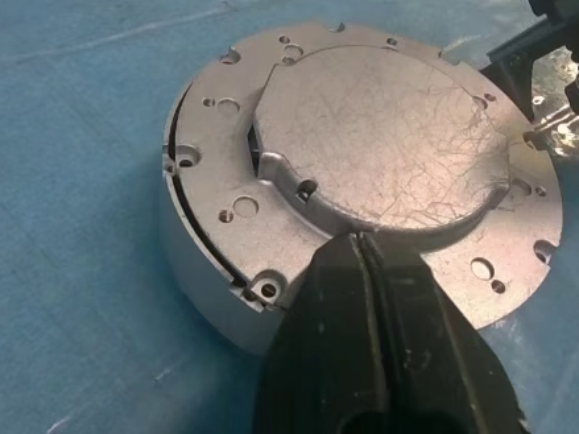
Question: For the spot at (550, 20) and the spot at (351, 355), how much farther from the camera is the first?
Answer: approximately 10.4 cm

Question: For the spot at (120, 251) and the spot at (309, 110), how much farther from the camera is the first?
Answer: approximately 2.1 cm

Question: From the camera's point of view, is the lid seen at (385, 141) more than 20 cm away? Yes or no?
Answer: no

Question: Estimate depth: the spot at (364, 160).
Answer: approximately 11.2 cm

